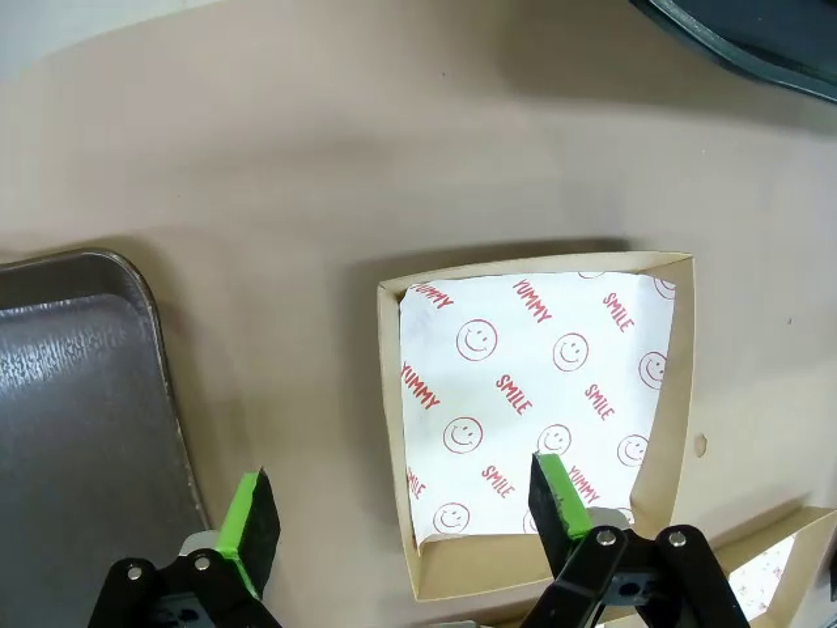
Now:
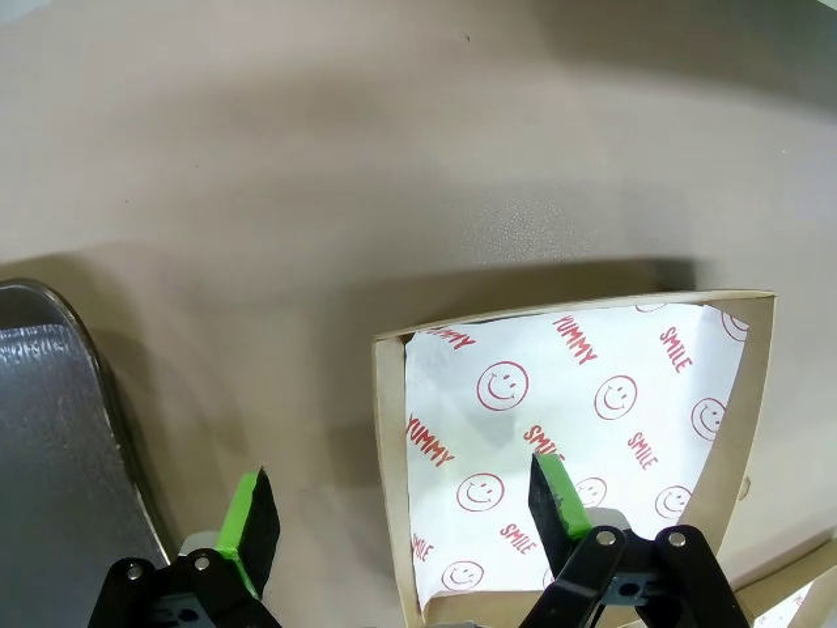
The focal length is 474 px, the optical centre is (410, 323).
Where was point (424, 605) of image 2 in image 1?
[419, 543]
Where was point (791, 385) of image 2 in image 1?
[734, 349]
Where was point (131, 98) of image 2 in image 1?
[185, 115]
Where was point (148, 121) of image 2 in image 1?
[199, 133]
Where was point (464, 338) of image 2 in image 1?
[445, 298]
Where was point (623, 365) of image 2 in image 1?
[574, 324]
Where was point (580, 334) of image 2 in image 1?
[536, 297]
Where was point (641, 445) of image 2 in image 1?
[597, 396]
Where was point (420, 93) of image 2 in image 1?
[408, 116]
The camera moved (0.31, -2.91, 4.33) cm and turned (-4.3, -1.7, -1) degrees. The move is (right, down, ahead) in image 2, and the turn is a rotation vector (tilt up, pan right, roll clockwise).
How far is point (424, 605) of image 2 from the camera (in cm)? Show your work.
Same point in image 1: (419, 543)
Lens distortion: too large to triangulate
Depth by eye ≈ 18.2 cm
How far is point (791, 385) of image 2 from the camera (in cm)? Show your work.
Same point in image 1: (734, 349)
Lens distortion: too large to triangulate
Depth by eye ≈ 17.9 cm
